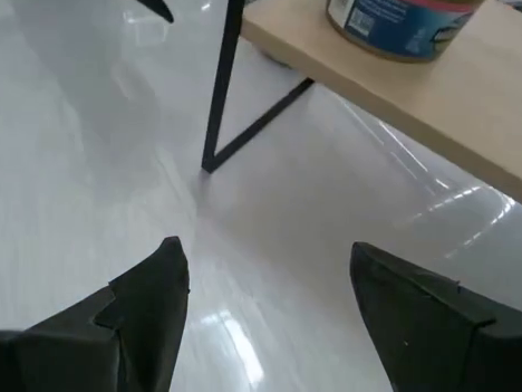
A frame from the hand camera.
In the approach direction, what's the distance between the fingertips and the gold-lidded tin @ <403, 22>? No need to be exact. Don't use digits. Four inches
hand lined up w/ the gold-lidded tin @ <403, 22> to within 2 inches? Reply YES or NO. NO
